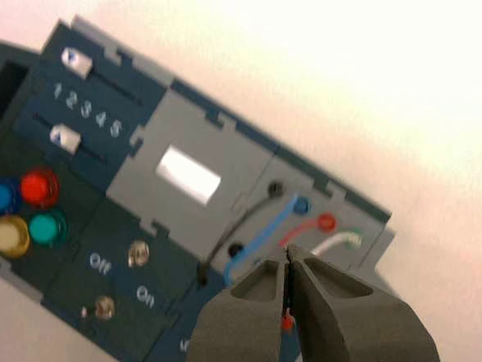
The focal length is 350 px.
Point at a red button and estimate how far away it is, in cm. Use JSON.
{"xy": [38, 182], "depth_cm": 27.5}
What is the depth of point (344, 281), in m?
0.10
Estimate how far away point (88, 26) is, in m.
0.28
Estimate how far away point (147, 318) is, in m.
0.28
